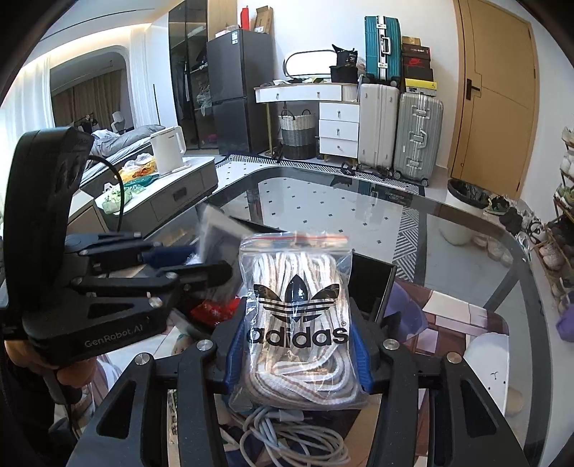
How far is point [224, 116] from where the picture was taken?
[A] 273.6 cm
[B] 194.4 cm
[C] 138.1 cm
B
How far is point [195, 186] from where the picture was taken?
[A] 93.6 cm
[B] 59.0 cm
A
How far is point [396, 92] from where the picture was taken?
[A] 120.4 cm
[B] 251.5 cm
A
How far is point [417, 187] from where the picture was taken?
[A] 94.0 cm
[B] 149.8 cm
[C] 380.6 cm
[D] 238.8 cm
B
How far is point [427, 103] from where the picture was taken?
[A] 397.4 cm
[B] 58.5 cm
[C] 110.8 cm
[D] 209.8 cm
C
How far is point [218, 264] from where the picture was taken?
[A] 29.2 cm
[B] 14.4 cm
B
